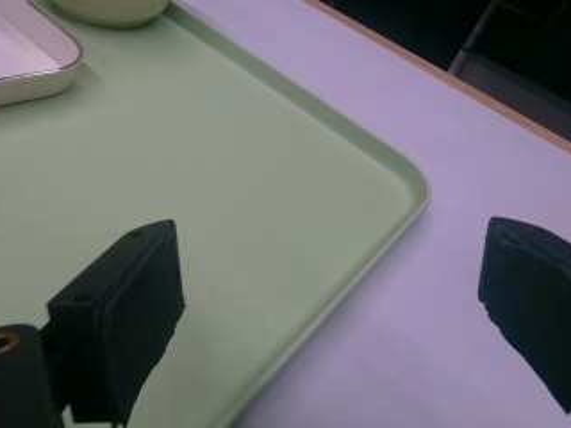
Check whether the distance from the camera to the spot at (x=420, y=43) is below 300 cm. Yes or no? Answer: yes
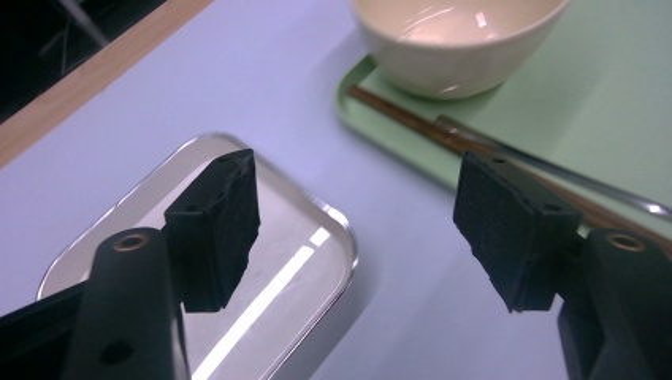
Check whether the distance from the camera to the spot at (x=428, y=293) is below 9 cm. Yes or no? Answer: no
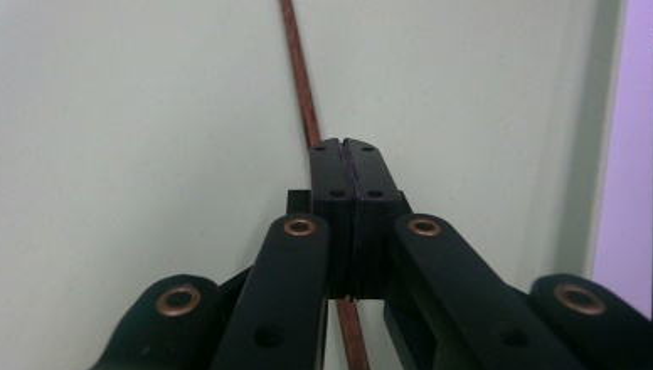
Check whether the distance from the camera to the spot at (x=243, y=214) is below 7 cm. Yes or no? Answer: no
